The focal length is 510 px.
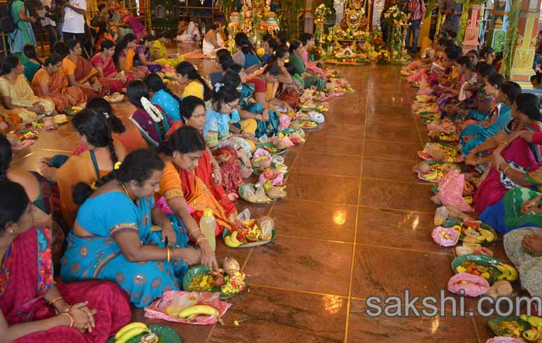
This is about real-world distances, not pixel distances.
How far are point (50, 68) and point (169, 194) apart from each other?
175 inches

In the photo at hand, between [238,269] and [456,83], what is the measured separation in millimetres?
5398

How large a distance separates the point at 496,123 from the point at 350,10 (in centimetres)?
870

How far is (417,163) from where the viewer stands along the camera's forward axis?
5115 mm

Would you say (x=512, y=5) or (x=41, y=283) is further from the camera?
(x=512, y=5)

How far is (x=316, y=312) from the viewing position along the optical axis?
278cm

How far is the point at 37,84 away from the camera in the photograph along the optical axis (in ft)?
21.3

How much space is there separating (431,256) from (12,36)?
8.16 meters

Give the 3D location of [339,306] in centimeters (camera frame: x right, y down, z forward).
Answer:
(38, 75, 285)

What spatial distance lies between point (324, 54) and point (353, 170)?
23.4ft

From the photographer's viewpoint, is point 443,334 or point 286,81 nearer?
point 443,334

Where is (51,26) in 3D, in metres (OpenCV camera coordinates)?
(-4.10, -2.71, 9.36)

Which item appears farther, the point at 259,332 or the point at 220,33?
the point at 220,33

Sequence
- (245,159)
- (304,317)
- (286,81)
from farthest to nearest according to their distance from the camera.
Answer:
(286,81) → (245,159) → (304,317)

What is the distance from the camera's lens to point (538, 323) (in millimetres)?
2604

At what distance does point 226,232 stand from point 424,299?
4.51 feet

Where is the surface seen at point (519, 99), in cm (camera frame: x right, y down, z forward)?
(193, -56, 396)

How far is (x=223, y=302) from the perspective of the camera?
2808 mm

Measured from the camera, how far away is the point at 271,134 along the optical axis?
5784mm

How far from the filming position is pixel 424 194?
4.36 meters

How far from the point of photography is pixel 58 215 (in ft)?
10.0

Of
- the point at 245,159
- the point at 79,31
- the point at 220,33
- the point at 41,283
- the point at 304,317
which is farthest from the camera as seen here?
the point at 220,33

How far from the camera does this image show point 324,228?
372cm
